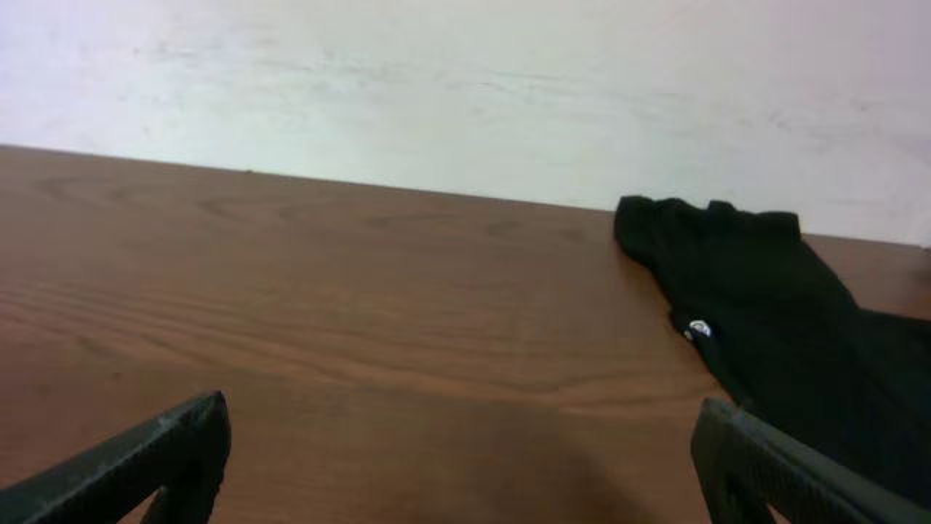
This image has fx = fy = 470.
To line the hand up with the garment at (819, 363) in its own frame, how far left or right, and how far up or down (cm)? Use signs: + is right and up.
(28.0, -15.5)
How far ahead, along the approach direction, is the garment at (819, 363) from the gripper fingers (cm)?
23.0
